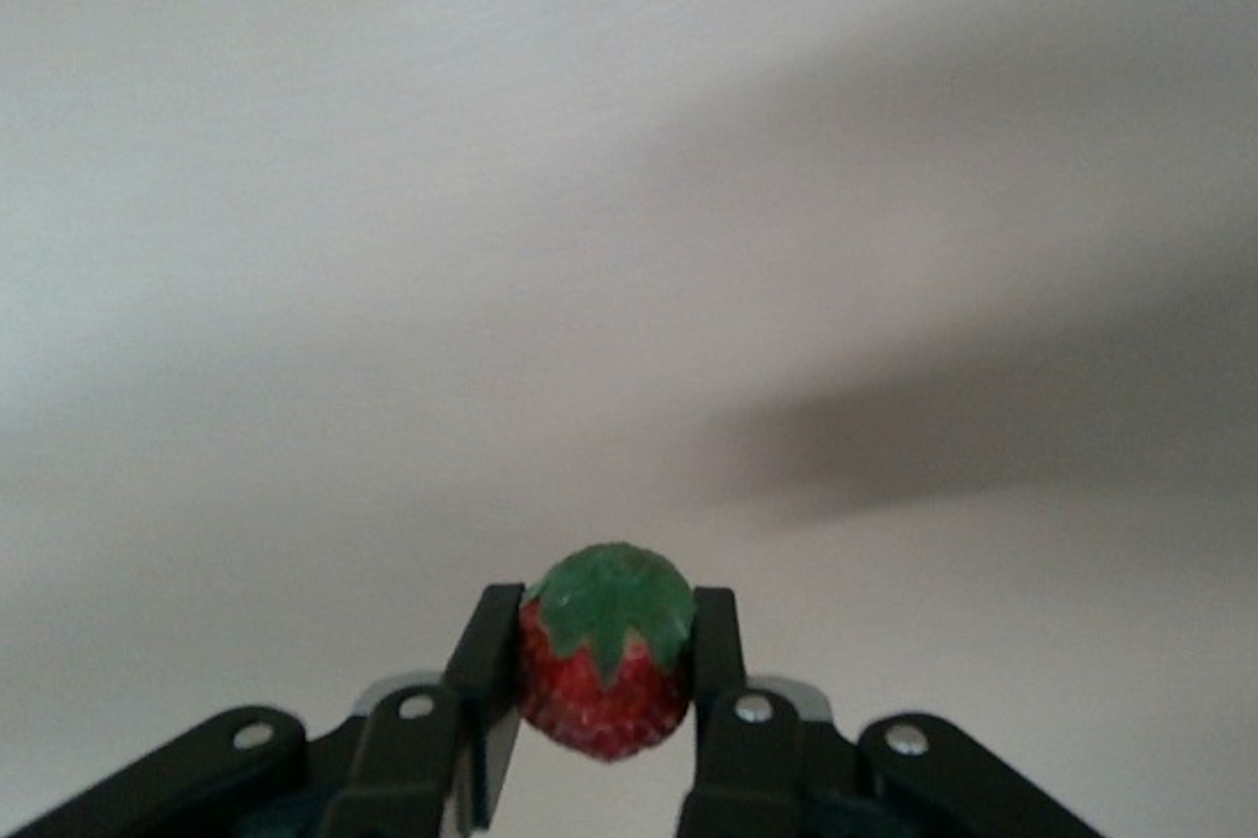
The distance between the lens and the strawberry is 12.6cm.
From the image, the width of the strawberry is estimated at 2.4cm.
